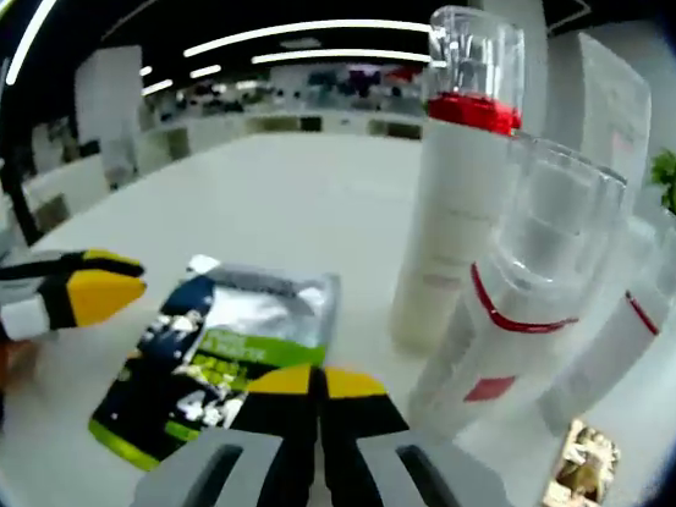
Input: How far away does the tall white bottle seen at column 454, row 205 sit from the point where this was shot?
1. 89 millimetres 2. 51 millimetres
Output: 1
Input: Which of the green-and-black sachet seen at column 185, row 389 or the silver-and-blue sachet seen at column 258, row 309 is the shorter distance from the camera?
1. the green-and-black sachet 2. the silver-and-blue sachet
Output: 1
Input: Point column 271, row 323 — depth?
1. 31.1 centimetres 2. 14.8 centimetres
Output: 2
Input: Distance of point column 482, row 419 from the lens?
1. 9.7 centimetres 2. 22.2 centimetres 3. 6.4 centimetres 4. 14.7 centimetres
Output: 1
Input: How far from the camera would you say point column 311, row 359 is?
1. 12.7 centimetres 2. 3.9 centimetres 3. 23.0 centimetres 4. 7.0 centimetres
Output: 1
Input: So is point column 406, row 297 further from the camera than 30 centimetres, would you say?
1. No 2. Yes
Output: 1
